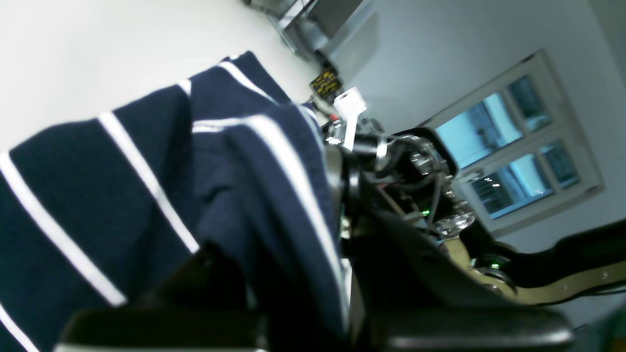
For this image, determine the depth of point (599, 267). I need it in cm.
Roughly 31.5 centimeters from the viewpoint.

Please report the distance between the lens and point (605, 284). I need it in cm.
It's about 31.1 centimeters away.

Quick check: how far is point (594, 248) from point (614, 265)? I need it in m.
Best guess: 0.024 meters.

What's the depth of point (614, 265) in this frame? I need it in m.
Roughly 0.307 meters.

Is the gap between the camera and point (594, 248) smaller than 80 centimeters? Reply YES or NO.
YES

